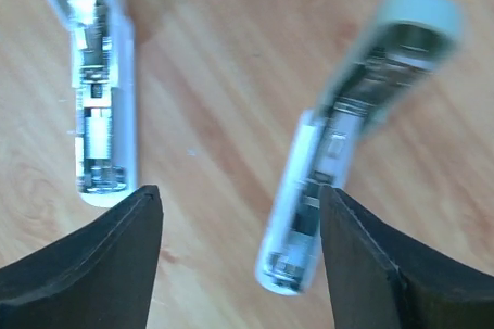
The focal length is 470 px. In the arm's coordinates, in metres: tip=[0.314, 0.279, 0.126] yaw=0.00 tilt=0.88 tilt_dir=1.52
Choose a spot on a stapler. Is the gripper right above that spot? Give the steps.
Stapler: at (404, 46)
Spot straight below the gripper: (223, 175)
Gap right in the picture ≈ 0.061 m
Gap up in the picture ≈ 0.050 m
Picture right, in the arm's axes = (cos(yaw), sin(yaw)) = (cos(0.00), sin(0.00)) = (1.000, 0.000)
Picture up, in the arm's axes = (-sin(yaw), cos(yaw)) = (0.000, 1.000)
Move = gap right × picture right + gap up × picture up = 0.061 × (1.000, 0.000) + 0.050 × (0.000, 1.000) = (0.061, 0.050) m
Target = tip + move = (0.314, 0.279) + (0.061, 0.050) = (0.375, 0.329) m
Distance to move = √(0.061² + 0.050²) = 0.079 m
Lined up (within 0.02 m)? 0.079 ≥ 0.02, so no
